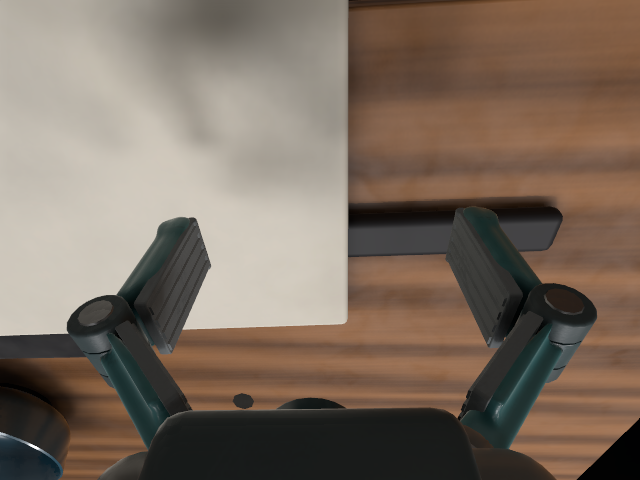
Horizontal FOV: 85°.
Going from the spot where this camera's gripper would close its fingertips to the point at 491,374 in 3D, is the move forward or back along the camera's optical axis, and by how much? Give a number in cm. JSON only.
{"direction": "back", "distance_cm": 6.2}

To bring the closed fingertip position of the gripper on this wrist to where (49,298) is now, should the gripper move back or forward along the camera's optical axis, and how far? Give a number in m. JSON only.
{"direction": "forward", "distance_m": 0.094}

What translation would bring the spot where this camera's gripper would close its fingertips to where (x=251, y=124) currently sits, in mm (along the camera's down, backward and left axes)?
(-53, -25, 34)

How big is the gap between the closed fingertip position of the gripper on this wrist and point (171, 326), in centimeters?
6.3

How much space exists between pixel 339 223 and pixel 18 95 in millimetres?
160

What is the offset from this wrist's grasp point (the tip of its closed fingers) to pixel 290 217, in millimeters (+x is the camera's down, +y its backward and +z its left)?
(-11, -56, 19)

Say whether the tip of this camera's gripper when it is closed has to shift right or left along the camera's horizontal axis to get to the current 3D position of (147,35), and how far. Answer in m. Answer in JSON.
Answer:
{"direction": "left", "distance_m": 0.072}

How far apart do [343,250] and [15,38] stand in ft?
0.577

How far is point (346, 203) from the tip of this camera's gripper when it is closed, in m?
0.058

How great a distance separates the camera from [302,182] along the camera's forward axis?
7.06 inches

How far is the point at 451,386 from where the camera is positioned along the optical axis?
0.337m

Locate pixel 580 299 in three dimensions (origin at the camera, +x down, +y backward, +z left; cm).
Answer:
(1.5, -8.8, -6.6)

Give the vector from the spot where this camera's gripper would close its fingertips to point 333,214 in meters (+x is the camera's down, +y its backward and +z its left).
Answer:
(-0.013, -0.055, -0.005)

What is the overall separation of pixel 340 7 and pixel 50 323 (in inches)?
10.73

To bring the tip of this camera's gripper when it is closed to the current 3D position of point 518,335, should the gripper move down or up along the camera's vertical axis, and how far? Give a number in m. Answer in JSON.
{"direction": "down", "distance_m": 0.024}

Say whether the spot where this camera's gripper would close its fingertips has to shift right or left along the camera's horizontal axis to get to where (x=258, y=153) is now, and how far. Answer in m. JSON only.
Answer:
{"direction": "left", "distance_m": 0.032}

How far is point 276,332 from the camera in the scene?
0.959 feet

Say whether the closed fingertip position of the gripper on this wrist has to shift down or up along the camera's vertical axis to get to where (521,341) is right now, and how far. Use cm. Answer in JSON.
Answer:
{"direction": "down", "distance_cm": 2.5}

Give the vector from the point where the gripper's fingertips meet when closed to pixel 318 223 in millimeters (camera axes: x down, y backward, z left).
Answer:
(-8, -58, 3)

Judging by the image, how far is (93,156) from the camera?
0.170 m
